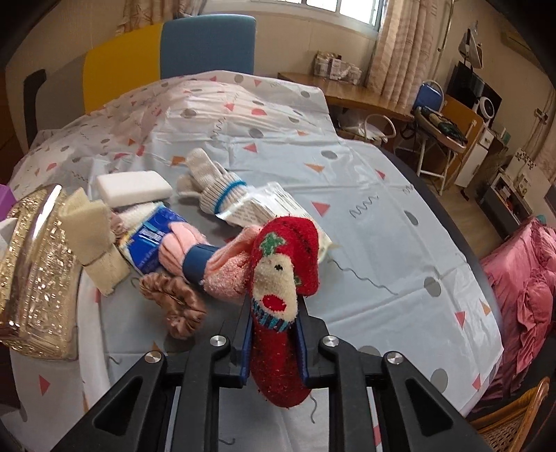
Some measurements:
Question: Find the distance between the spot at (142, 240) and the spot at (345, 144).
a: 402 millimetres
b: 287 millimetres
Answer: a

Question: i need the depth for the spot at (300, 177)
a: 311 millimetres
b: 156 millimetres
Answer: a

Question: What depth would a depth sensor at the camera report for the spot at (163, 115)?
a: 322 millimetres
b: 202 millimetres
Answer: a

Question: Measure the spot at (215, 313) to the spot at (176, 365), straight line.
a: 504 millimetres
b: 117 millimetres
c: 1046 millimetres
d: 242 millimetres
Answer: b

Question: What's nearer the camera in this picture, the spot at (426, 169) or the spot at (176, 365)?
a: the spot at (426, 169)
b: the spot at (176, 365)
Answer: b

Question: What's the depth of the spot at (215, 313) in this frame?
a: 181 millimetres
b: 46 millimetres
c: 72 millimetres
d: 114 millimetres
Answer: a

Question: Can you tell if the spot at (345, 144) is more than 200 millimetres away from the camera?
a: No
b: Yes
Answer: b

